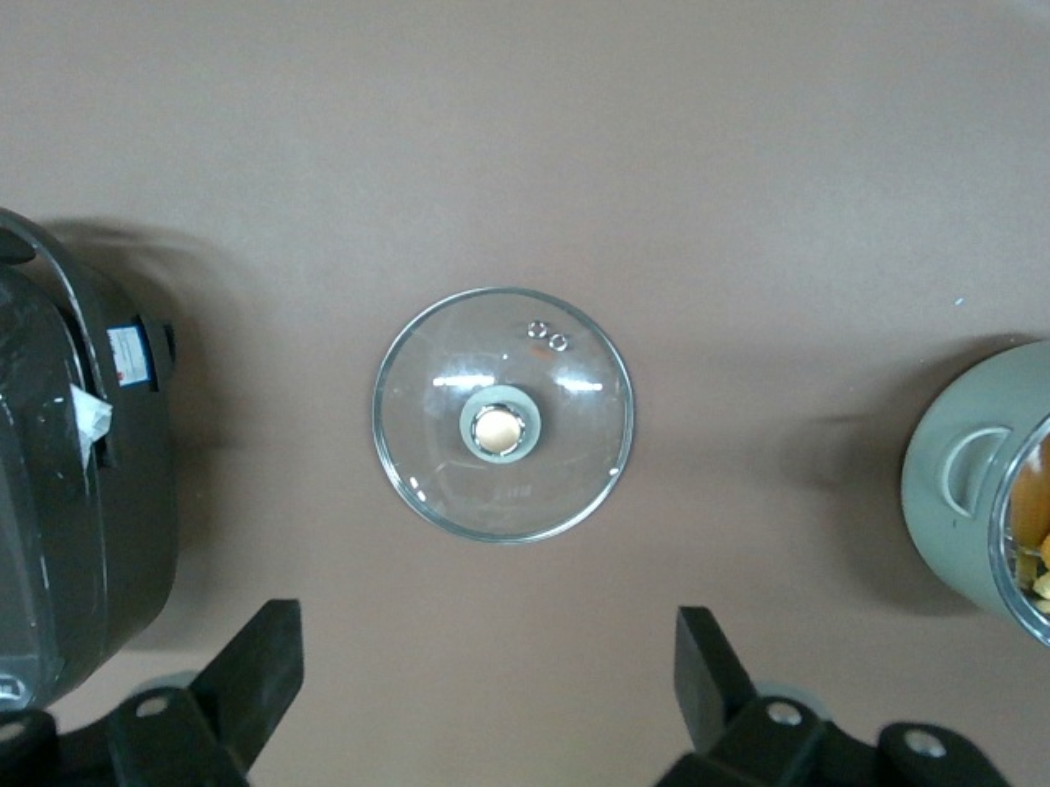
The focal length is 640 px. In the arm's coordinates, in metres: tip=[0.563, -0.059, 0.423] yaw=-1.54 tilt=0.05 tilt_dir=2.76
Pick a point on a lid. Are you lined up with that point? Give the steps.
Lid: pixel (502, 413)
Going straight down, the gripper lands at: (527, 411)
Error right in the image ≈ -0.020 m
Error up in the image ≈ 0.001 m
Image right, in the arm's axes = (cos(yaw), sin(yaw)) = (cos(-1.54), sin(-1.54)) = (0.031, -1.000)
Image up, in the arm's axes = (-sin(yaw), cos(yaw)) = (1.000, 0.031)
Move = error right · image right + error up · image up = -0.020 · (0.031, -1.000) + 0.001 · (1.000, 0.031) = (0.000, 0.020) m
Target = tip + move = (0.563, -0.059) + (0.000, 0.020) = (0.563, -0.039) m
Length of the move = √(0.000² + 0.020²) = 0.02000 m
Lined up (within 0.02 m)? 0.02000 ≥ 0.02, so no
